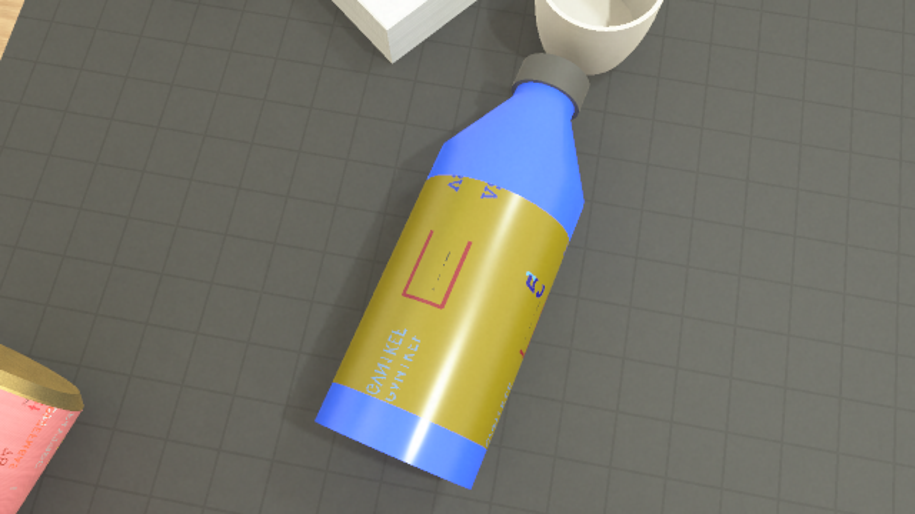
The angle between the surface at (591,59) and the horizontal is 82°.
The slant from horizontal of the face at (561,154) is 46°.
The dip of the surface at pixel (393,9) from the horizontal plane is 0°.
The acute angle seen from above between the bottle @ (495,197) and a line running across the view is 67°.
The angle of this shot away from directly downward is 16°.
